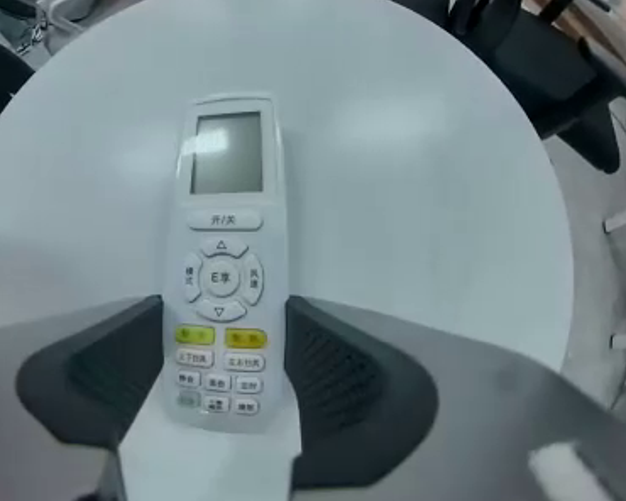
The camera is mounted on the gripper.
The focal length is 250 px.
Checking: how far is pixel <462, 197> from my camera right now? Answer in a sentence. From the lens, pixel <462, 197> is about 14.7 centimetres away.
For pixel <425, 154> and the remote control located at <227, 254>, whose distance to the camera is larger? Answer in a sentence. Looking at pixel <425, 154> and the remote control located at <227, 254>, the one further back is pixel <425, 154>.
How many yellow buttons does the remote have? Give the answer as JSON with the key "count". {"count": 2}
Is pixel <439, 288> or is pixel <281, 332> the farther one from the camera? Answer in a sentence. Between pixel <281, 332> and pixel <439, 288>, the one that lies farther from the camera is pixel <439, 288>.
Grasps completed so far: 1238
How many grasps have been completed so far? 1238 grasps
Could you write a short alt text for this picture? A white remote control with a small screen lies on a white table between dark gripper fingers.
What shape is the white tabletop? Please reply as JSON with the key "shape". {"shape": "round"}
